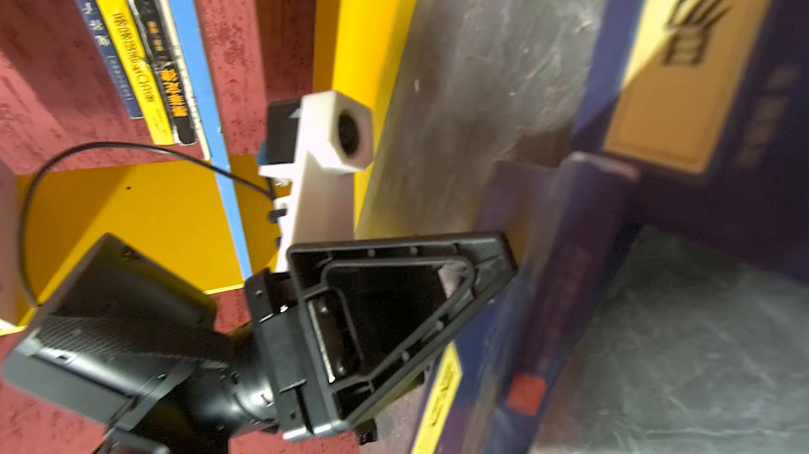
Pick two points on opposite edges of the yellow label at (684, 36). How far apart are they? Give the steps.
Real size: about 2.9 cm
Edges: (639, 24), (750, 54)
Apparent size = sqrt((750 - 639)^2 + (54 - 24)^2) = 115 px
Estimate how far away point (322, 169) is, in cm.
18.7
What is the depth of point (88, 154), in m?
0.66
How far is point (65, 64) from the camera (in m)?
0.51
